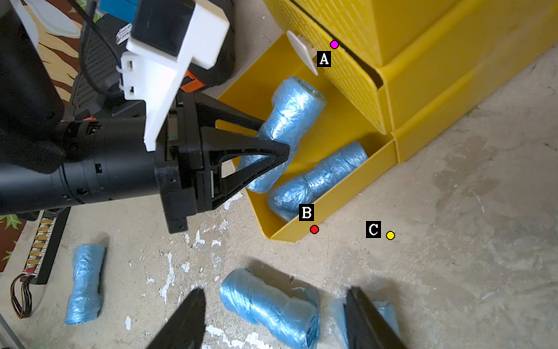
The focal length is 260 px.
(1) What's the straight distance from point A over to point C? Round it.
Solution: 0.18 m
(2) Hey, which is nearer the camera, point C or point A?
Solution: point A
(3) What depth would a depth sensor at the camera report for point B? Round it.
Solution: 0.28 m
